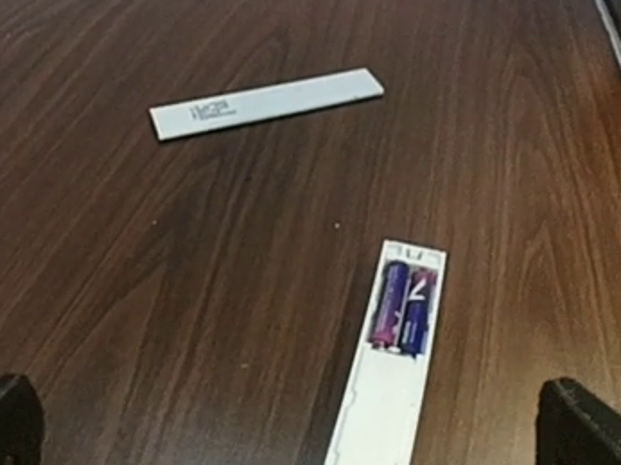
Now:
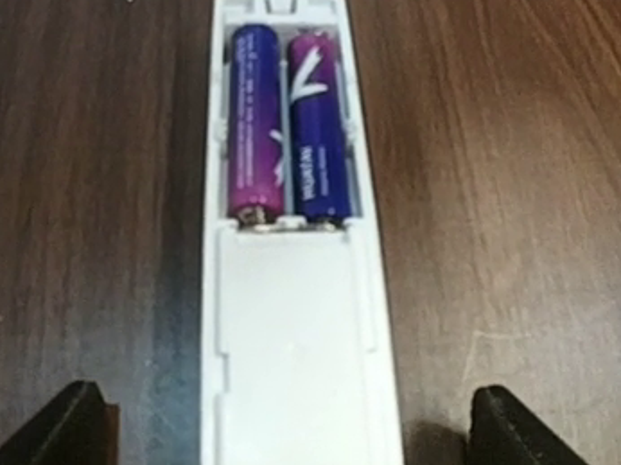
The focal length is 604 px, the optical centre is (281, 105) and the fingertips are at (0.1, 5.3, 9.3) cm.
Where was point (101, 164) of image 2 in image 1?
[309, 308]
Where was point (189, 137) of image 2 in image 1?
[355, 306]
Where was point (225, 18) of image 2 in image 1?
[386, 255]
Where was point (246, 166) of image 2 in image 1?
[381, 323]
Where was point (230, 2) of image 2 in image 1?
[390, 247]
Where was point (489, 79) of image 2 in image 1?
[514, 310]
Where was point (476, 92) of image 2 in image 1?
[505, 315]
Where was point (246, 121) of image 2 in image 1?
[386, 304]
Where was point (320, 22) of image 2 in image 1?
[430, 266]
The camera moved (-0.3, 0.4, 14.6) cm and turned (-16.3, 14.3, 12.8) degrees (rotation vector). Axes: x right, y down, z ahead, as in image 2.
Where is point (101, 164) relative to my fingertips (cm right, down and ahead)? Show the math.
In image 1: (309, 308)
Lens distortion: too large to triangulate
Depth by eye ≈ 13.0 cm
Right of the camera = (x - centre x) × depth / focal length = (101 - 281) × 13.0 / 604 = -3.9 cm
Down from the camera = (y - centre y) × depth / focal length = (164 - 105) × 13.0 / 604 = 1.3 cm
Offset = (right, down, depth) - fingertips = (-3.9, 1.3, 13.0) - (0.1, 5.3, 9.3) = (-4.0, -4.0, 3.7) cm
Would the fingertips close on that exact spot? no
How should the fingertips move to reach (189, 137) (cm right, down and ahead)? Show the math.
In image 1: (355, 306)
Lens distortion: too large to triangulate
Depth by eye ≈ 13.6 cm
Right of the camera = (x - centre x) × depth / focal length = (189 - 281) × 13.6 / 604 = -2.1 cm
Down from the camera = (y - centre y) × depth / focal length = (137 - 105) × 13.6 / 604 = 0.7 cm
Offset = (right, down, depth) - fingertips = (-2.1, 0.7, 13.6) - (0.1, 5.3, 9.3) = (-2.2, -4.6, 4.3) cm
Would the fingertips close on that exact spot? no
